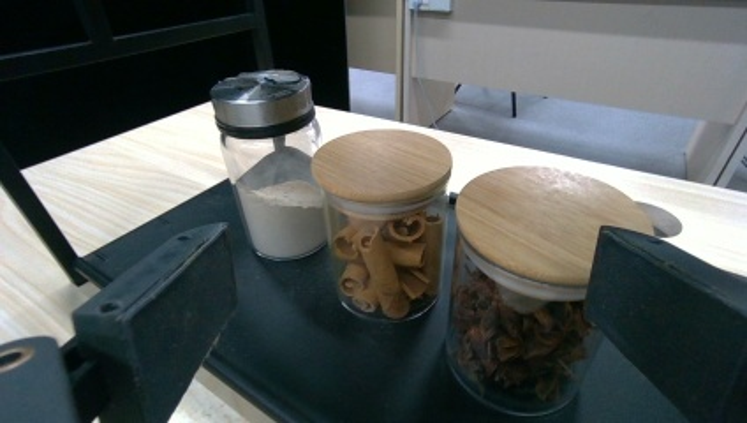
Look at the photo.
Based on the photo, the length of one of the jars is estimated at 4.0 inches.
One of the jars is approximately 2.3 inches in width.
